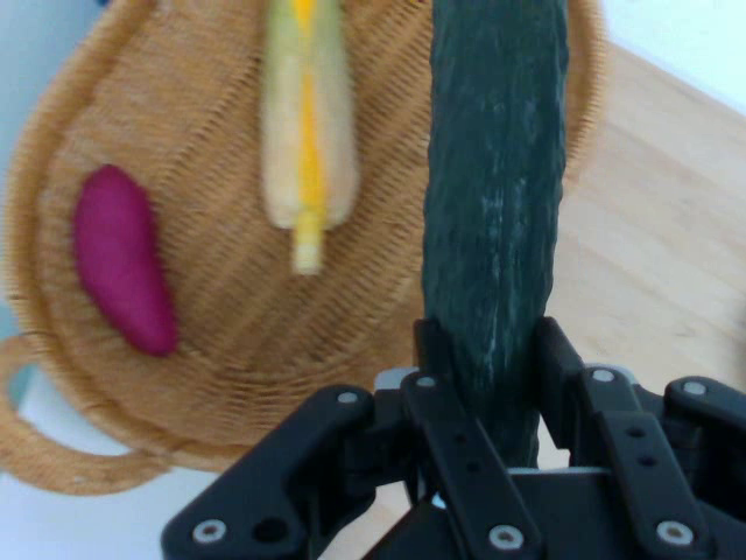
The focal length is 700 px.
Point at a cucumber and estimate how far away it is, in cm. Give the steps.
Location: (498, 63)
Edges: (426, 228), (556, 234)
Apparent size = √((556 − 426)² + (234 − 228)²) = 130 px
Real size ≈ 3.4 cm
Depth = focal length × real size / apparent size = 700 × 3.4 / 130 = 18.3 cm
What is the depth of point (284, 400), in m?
0.413
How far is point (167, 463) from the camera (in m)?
0.348
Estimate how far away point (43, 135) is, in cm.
40.3
